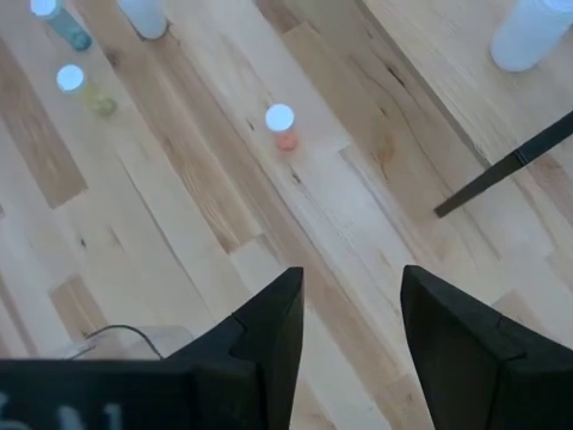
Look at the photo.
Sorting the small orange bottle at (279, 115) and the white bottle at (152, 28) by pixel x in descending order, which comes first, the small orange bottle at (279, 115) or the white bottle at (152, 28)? The small orange bottle
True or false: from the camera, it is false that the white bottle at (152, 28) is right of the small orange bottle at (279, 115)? True
